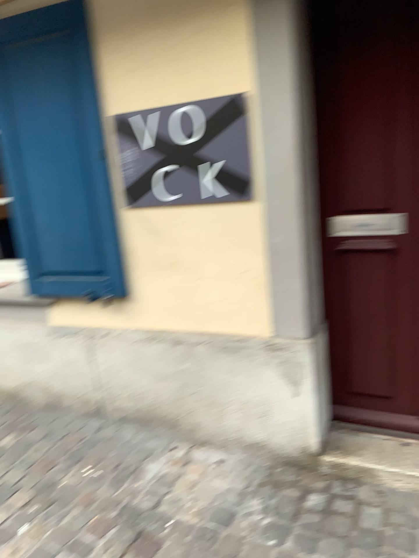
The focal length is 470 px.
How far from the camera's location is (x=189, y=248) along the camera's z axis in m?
1.96

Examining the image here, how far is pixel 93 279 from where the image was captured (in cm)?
217

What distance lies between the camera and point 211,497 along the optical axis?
189 cm

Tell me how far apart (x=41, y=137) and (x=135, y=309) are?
881mm

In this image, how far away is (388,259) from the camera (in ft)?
6.05

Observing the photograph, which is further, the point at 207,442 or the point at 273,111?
the point at 207,442

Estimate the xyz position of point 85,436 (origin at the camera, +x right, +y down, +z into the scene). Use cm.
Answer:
(-63, 79, 233)

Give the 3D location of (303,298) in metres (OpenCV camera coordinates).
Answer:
(0.36, 0.08, 1.83)

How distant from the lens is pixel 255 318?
191 cm

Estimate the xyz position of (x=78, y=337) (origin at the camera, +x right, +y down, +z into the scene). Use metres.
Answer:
(-0.66, 0.30, 2.34)

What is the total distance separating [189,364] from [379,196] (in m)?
1.07

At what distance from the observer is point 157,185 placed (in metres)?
1.92

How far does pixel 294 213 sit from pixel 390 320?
23.7 inches

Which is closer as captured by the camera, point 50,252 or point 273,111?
point 273,111

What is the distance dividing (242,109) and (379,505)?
1.57 m

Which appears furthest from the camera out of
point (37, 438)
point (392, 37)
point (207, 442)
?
point (37, 438)

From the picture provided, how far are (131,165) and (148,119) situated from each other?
0.20 meters

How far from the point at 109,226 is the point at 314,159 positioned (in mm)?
922

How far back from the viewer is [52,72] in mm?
1982

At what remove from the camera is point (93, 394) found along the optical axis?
2.40 m

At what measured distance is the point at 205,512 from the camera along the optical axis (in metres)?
1.81

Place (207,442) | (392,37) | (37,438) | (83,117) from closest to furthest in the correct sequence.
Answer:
(392,37), (83,117), (207,442), (37,438)

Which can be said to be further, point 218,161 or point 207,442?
point 207,442
